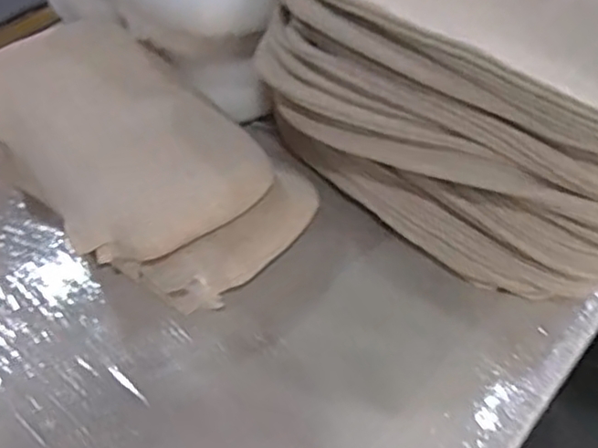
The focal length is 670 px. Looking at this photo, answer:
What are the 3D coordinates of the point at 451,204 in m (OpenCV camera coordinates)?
(0.162, -0.020, 0.716)

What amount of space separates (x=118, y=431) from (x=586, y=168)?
1.663 ft

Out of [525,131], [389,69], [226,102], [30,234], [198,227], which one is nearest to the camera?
[525,131]

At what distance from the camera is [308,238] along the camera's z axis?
0.83 metres

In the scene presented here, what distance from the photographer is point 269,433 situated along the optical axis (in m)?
0.65

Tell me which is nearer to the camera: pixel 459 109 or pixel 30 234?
pixel 459 109

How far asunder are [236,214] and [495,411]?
0.34 m

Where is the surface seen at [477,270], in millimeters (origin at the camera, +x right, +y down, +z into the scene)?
(197, 52, 741)

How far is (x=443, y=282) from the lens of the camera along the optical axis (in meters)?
0.78

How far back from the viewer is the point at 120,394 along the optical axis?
0.69 metres

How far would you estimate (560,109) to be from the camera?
56.0 cm

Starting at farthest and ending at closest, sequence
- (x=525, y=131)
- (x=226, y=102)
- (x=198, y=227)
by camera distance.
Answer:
(x=226, y=102), (x=198, y=227), (x=525, y=131)

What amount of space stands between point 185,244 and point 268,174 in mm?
128

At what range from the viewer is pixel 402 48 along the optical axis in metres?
0.63

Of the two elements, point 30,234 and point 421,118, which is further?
point 30,234

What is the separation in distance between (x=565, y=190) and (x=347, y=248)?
288 millimetres

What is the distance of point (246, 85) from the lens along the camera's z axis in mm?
963

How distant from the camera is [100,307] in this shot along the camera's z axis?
77.0cm

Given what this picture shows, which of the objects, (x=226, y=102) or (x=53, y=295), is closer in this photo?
(x=53, y=295)

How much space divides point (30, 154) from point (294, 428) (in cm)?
54.8

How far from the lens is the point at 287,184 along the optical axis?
784 millimetres

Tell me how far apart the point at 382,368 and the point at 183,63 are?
1.565 feet

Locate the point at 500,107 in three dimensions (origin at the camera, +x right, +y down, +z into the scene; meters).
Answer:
(0.178, -0.103, 0.599)
